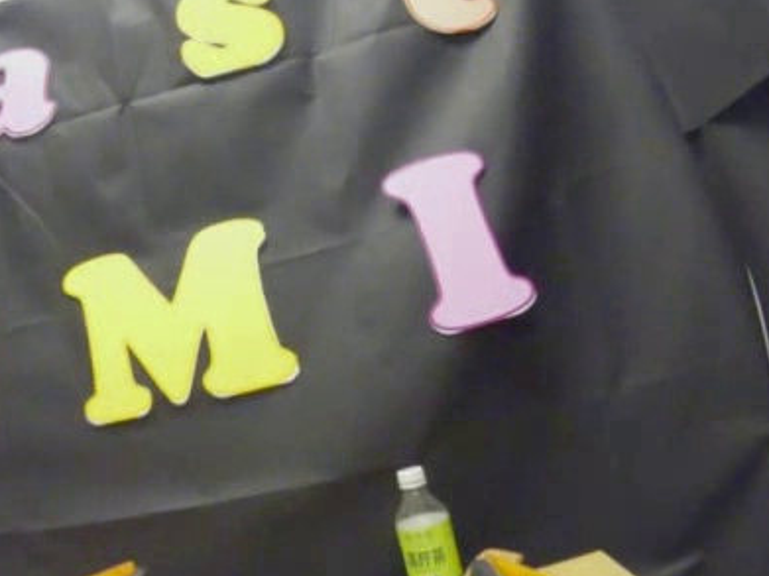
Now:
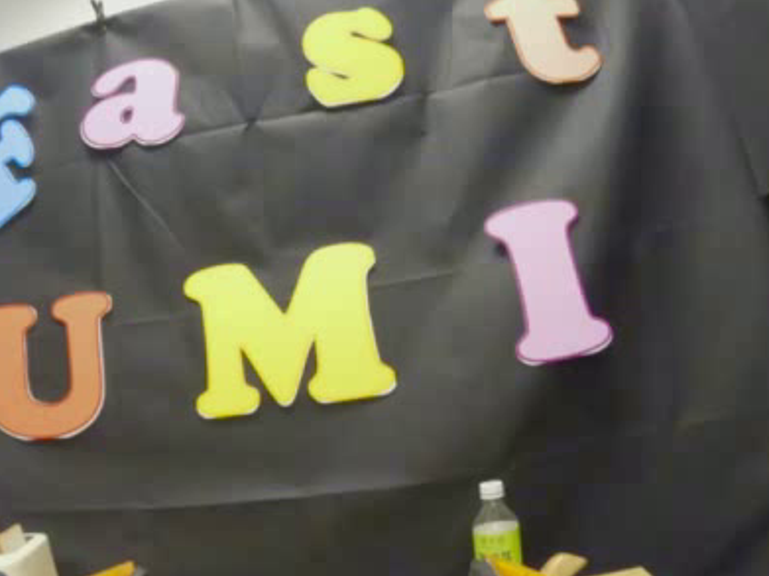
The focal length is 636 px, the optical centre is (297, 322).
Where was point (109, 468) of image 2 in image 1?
[2, 488]
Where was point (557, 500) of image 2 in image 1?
[493, 483]
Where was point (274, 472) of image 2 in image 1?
[176, 479]
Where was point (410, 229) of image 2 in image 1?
[301, 198]
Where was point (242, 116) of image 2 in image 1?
[116, 97]
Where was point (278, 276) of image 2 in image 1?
[161, 262]
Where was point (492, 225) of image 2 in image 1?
[391, 185]
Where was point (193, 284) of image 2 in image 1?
[73, 279]
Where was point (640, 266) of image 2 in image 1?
[558, 218]
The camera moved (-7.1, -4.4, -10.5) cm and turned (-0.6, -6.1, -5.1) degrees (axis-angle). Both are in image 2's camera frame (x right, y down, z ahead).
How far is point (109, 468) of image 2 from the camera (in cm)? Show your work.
Same point in image 1: (2, 488)
Lens distortion: too large to triangulate
Estimated depth ≈ 113.8 cm
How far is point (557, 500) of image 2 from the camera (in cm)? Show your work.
Same point in image 1: (493, 483)
Lens distortion: too large to triangulate
Estimated depth ≈ 98.5 cm
